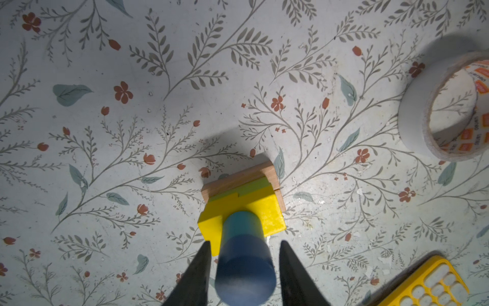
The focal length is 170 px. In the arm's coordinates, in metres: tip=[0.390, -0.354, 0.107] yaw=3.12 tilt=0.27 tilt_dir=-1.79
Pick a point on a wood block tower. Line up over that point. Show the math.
Wood block tower: at (267, 212)
Where the gripper would land: (243, 252)
Gap right in the picture ≈ 0.019 m
Gap up in the picture ≈ 0.004 m
Picture right, in the arm's axes = (cos(yaw), sin(yaw)) = (cos(3.12), sin(3.12)) = (-1.000, 0.022)
Picture up, in the arm's axes = (-sin(yaw), cos(yaw)) = (-0.022, -1.000)
Move = gap right × picture right + gap up × picture up = 0.019 × (-1.000, 0.022) + 0.004 × (-0.022, -1.000) = (-0.019, -0.004) m
New position = tip + move = (0.390, -0.354) + (-0.019, -0.004) = (0.371, -0.358) m
Length of the move = √((-0.019)² + (-0.004)²) = 0.019 m
Lined up to begin with (within 0.02 m)? 0.019 < 0.02, so yes
